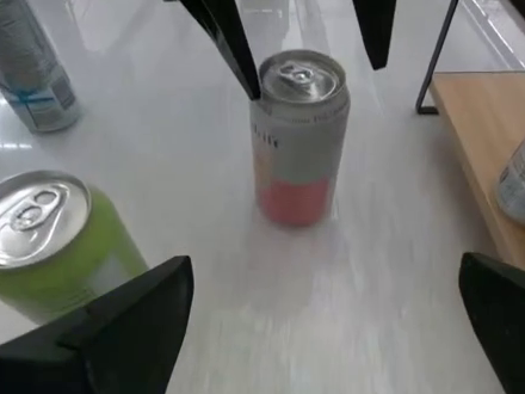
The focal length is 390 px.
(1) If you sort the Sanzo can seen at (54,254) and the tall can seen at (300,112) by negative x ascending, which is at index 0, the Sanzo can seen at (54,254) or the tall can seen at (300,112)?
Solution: the tall can
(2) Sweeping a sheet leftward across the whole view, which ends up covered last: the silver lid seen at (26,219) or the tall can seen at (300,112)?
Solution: the silver lid
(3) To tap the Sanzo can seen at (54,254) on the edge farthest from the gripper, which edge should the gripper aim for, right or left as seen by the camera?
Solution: left
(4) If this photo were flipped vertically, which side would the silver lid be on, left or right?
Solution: left
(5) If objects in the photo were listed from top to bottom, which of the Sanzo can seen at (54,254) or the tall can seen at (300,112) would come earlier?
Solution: the tall can
